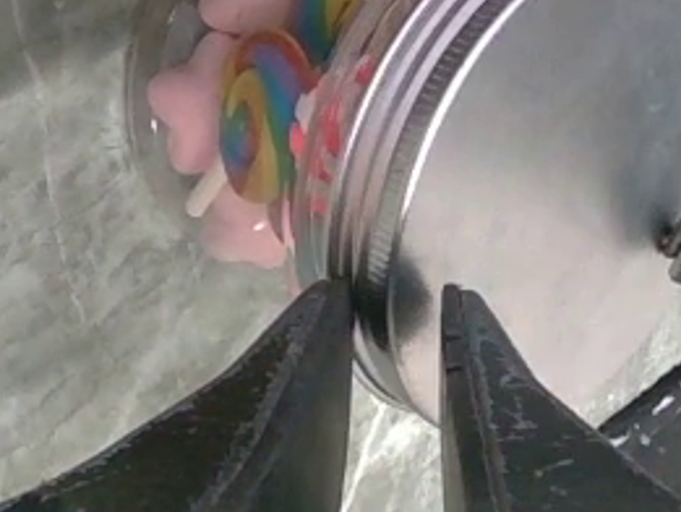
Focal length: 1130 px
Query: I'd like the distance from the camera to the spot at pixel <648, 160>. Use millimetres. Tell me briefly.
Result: Along the camera's viewing axis, the spot at pixel <648, 160> is 169 mm out.
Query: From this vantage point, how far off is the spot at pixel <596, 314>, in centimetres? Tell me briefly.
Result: In this image, the depth of the spot at pixel <596, 314> is roughly 17.5 cm.
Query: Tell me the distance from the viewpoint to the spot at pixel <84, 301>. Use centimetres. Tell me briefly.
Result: Along the camera's viewing axis, the spot at pixel <84, 301> is 20.5 cm out.
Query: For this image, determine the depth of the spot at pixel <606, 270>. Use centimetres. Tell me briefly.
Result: Seen from the camera, the spot at pixel <606, 270> lies at a depth of 17.3 cm.
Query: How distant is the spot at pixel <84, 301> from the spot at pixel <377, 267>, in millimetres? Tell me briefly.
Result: distance from the spot at pixel <377, 267> to the spot at pixel <84, 301> is roughly 80 mm
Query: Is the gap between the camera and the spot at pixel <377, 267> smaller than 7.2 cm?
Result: no
